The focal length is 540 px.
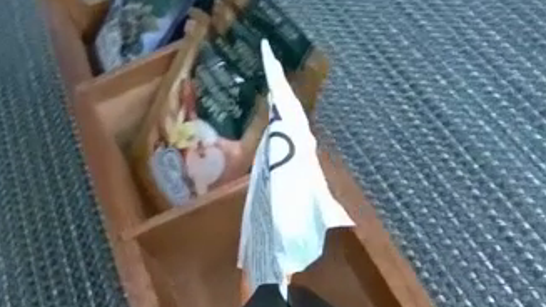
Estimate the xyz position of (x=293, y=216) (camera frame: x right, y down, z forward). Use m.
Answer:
(0.004, 0.014, 0.122)

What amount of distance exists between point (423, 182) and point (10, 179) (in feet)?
0.644

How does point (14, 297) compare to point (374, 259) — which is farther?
point (14, 297)

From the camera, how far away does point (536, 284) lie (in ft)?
0.631

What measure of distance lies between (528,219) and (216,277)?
0.120 m

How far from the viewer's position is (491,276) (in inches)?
7.74

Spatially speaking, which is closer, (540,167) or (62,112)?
(540,167)

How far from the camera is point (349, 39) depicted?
28.3 centimetres

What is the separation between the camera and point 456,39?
0.887 feet

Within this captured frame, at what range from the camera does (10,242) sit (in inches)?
9.36

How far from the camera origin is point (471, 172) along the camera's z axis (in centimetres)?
22.5

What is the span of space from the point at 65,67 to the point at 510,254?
0.195 m

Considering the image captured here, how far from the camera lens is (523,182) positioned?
21.8 centimetres

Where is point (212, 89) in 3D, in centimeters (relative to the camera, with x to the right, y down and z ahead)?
(-2.3, -2.4, 20.5)

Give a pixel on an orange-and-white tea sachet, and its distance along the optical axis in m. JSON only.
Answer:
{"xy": [279, 196], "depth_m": 0.125}

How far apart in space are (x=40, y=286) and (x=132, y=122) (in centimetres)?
8.1

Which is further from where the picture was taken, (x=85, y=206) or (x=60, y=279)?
(x=85, y=206)

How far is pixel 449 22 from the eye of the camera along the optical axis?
0.279 meters
